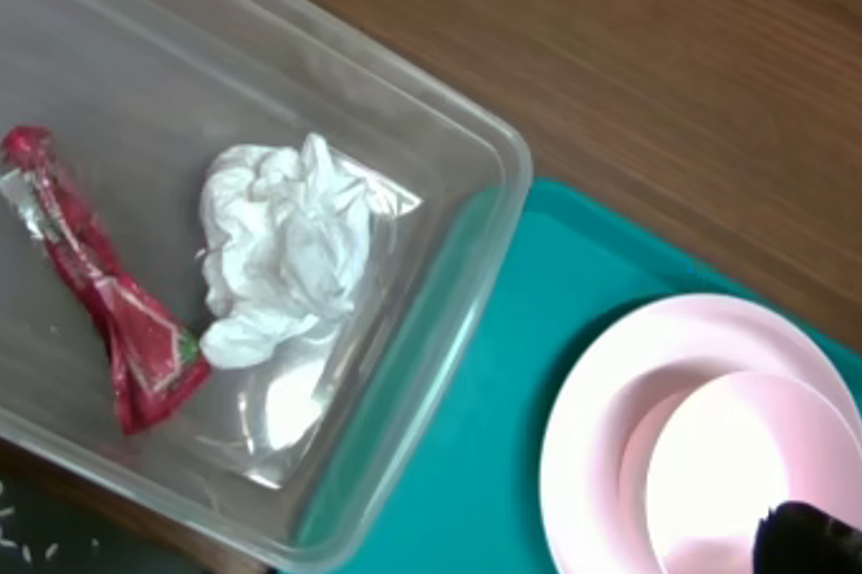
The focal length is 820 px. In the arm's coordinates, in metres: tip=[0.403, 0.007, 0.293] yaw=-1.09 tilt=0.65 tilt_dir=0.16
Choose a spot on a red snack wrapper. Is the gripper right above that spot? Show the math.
Red snack wrapper: pixel (157, 367)
Going straight down, the gripper lands at: (215, 410)
Offset right in the image ≈ -0.026 m
Offset up in the image ≈ 0.019 m
Image right, in the arm's axes = (cos(yaw), sin(yaw)) = (cos(-1.09), sin(-1.09)) = (0.462, -0.887)
Image up, in the arm's axes = (-sin(yaw), cos(yaw)) = (0.887, 0.462)
Move = offset right × image right + offset up × image up = -0.026 × (0.462, -0.887) + 0.019 × (0.887, 0.462) = (0.005, 0.032) m
Target = tip + move = (0.403, 0.007) + (0.005, 0.032) = (0.408, 0.039) m
Length of the move = √(0.005² + 0.032²) = 0.032 m
Lined up (within 0.02 m)? 0.032 ≥ 0.02, so no
